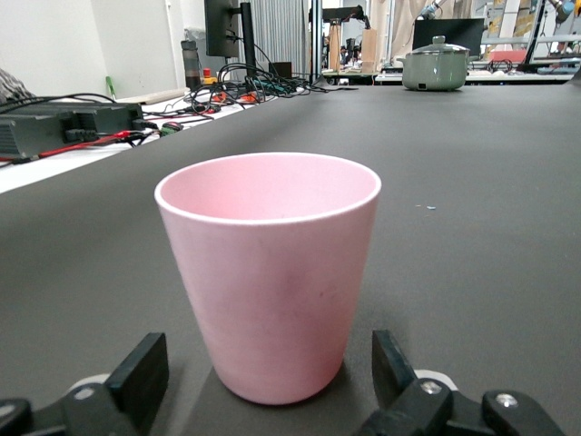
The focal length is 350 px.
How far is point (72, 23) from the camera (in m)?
2.372
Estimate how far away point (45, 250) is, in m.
0.251
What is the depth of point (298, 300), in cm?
10.6
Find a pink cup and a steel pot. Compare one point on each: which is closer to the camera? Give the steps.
Pink cup: pixel (269, 229), depth ≈ 9.1 cm
Steel pot: pixel (437, 67), depth ≈ 131.3 cm
Depths: 9.1 < 131.3
Closer to the camera: pink cup
